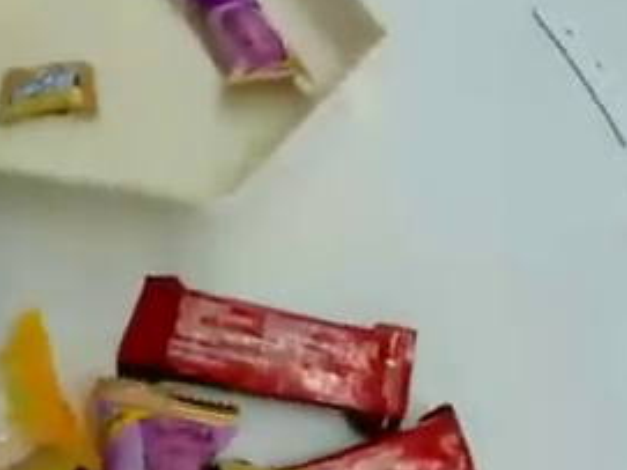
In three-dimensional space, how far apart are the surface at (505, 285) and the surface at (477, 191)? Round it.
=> about 5 centimeters
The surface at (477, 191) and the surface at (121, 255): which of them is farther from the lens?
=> the surface at (477, 191)
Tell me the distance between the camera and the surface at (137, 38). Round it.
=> about 20 centimeters
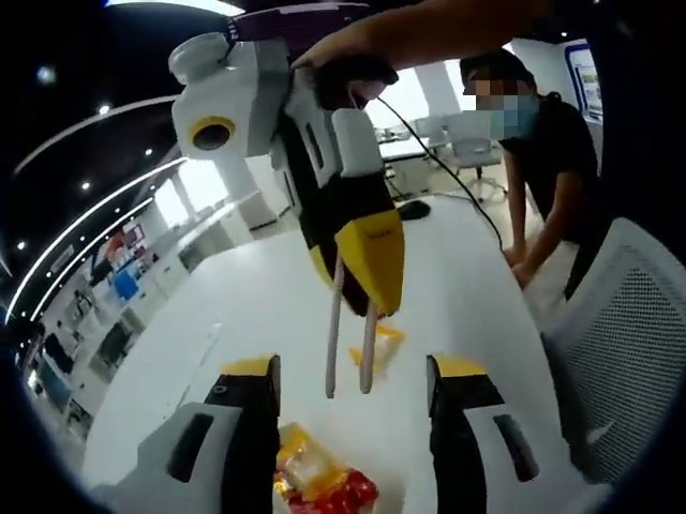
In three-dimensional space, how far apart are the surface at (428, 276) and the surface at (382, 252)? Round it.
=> about 30 centimeters
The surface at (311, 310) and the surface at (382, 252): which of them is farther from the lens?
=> the surface at (311, 310)
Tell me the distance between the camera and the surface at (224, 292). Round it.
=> about 60 centimeters
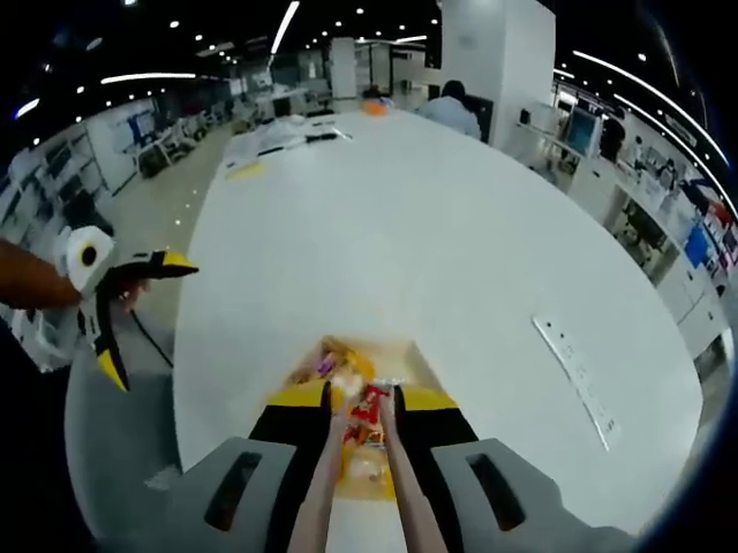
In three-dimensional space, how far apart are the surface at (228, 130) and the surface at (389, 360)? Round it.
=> about 645 centimeters
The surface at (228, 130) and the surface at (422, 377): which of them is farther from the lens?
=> the surface at (228, 130)
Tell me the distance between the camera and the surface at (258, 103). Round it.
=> about 389 centimeters
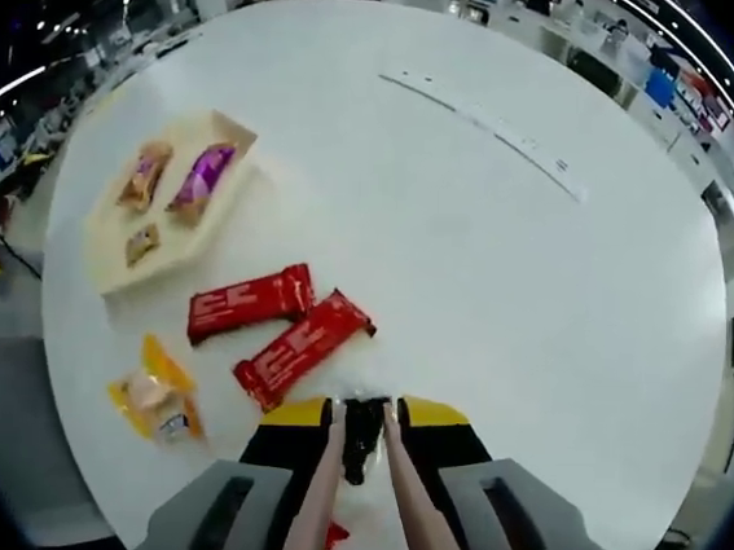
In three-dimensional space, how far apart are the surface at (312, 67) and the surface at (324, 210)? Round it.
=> about 30 centimeters
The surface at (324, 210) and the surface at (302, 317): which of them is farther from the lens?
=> the surface at (324, 210)
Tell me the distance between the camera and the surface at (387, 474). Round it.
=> about 13 centimeters
